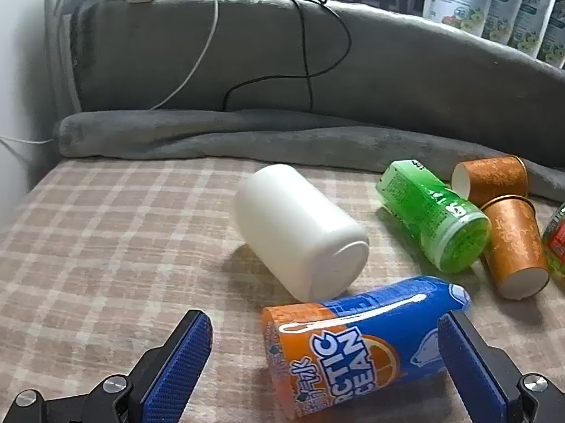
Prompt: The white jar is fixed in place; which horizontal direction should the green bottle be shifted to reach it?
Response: Left.

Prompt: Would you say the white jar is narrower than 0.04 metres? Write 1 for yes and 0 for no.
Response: 0

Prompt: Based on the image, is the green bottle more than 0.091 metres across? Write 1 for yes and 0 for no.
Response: 0

